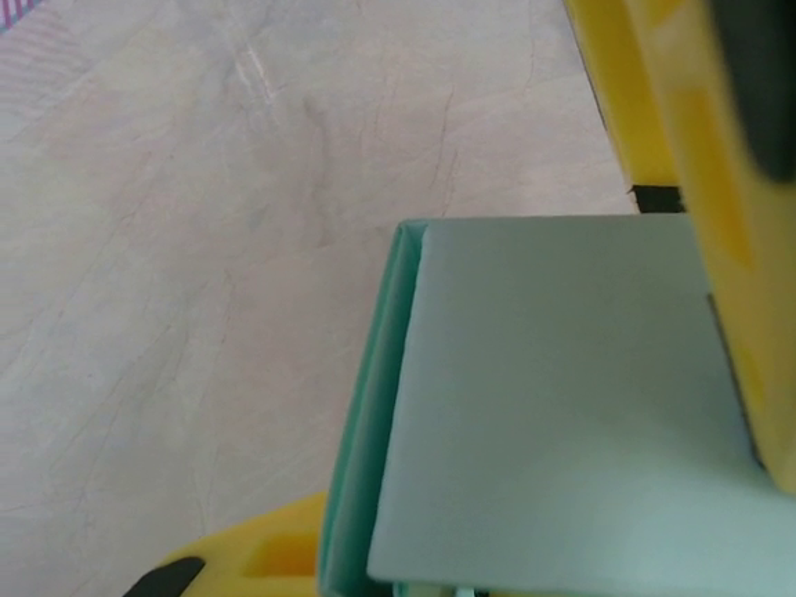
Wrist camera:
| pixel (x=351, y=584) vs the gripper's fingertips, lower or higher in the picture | Lower. |
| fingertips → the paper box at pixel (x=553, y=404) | 0.051 metres. |
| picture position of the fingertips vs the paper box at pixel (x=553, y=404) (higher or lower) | Lower. |
